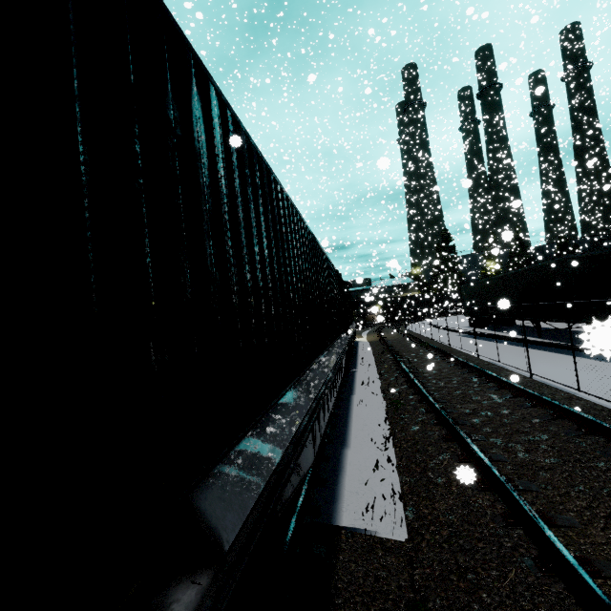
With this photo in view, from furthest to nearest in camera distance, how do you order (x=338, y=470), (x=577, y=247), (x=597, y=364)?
(x=577, y=247) > (x=597, y=364) > (x=338, y=470)

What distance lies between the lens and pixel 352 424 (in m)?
6.44

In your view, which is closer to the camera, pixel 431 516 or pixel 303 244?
pixel 431 516

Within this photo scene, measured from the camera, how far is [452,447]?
4938 millimetres

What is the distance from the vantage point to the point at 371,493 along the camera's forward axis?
4031mm

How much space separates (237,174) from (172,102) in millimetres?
769

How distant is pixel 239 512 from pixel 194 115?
7.00ft

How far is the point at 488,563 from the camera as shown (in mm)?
2734

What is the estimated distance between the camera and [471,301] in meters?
25.1

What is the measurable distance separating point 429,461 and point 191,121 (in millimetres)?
5168

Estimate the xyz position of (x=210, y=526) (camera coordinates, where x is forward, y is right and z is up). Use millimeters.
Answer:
(1224, -380, -885)

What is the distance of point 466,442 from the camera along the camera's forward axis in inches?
183

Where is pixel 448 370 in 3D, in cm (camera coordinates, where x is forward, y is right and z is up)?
(1053, 492, -225)

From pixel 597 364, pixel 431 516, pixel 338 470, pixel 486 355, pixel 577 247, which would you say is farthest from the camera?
pixel 577 247

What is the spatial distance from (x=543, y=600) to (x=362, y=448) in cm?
314

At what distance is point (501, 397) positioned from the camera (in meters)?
7.11

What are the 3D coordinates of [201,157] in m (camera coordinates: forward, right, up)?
(1.83, -0.62, 0.89)

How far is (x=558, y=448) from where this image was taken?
4.56 m

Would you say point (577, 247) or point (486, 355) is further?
point (577, 247)

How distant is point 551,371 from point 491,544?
8.73 m

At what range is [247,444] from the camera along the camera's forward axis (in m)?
1.80

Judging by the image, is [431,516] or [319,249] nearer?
[431,516]

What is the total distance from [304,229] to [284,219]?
4.67 ft
